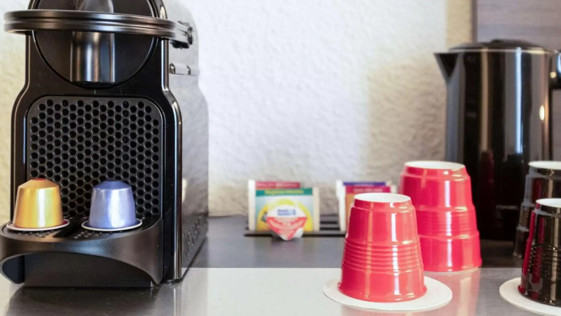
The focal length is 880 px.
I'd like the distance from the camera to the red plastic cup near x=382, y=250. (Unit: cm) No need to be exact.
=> 58 cm.
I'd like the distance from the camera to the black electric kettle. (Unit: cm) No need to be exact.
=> 76 cm.
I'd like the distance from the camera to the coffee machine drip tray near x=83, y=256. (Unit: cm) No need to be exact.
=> 59 cm.
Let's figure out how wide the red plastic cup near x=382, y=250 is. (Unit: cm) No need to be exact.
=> 5 cm.
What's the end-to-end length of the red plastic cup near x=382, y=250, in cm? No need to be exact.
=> 7 cm.
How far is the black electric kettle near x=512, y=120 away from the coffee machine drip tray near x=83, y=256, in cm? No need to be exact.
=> 38 cm.
